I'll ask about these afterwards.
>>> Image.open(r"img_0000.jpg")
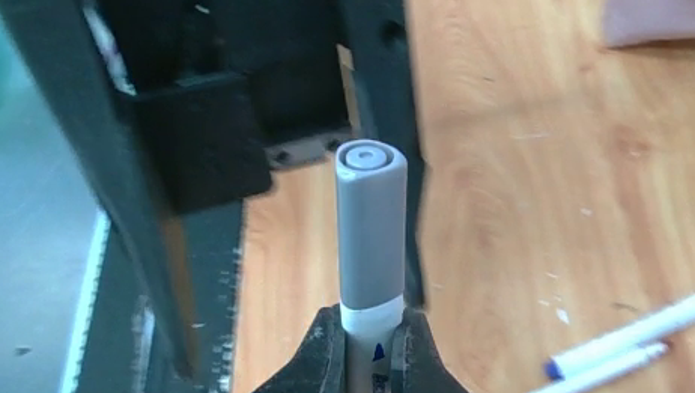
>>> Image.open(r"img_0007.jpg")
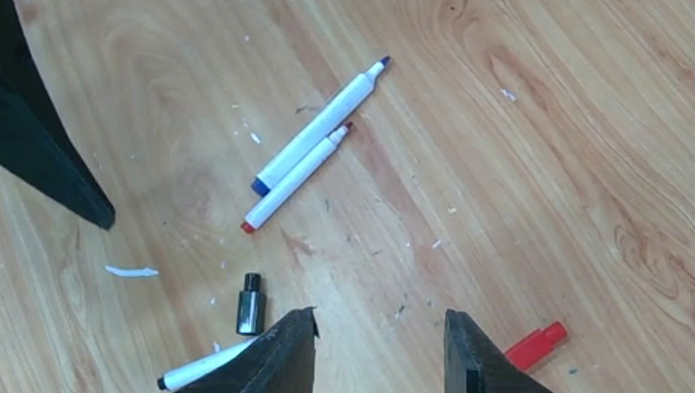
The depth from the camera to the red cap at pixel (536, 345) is 12.2 in.
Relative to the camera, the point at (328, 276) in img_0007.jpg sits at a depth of 14.1 in.
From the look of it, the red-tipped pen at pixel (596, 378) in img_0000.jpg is 12.9 in from the camera.
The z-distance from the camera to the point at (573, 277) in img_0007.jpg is 13.0 in.
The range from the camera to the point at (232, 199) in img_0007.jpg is 15.3 in.
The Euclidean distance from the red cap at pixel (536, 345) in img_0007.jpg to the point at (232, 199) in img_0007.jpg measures 7.6 in.
